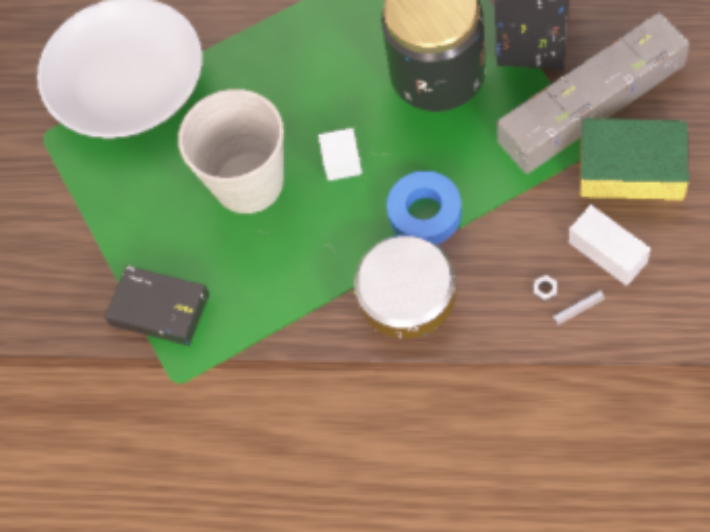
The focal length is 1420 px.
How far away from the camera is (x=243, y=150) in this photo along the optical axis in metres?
1.297

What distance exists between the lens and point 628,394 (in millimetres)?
2095

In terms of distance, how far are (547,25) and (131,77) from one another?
1.297 feet

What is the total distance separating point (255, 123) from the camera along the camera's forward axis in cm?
126.0

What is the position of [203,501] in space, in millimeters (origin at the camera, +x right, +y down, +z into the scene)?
(-216, 339, 2102)

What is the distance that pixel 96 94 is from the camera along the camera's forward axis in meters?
1.344

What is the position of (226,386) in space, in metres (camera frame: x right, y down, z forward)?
(-0.191, 0.179, 2.170)

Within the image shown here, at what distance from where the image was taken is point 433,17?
121.3 centimetres

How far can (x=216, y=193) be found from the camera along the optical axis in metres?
1.244

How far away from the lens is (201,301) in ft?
4.051

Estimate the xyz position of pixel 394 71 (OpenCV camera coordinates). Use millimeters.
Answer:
(35, -174, 1271)

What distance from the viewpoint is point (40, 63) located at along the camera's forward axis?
1.335 meters

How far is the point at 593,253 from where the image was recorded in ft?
3.989
